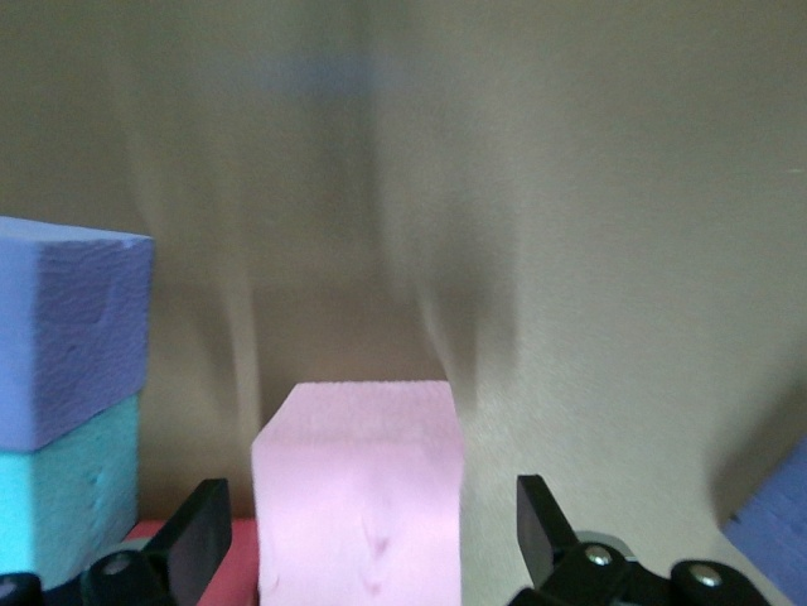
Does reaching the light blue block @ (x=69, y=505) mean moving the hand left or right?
left
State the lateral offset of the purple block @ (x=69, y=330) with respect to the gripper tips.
left by 8.9 cm
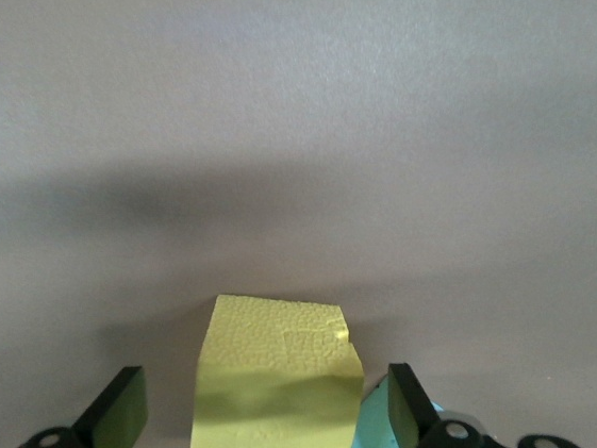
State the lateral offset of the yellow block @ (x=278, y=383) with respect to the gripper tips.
right by 0.5 cm
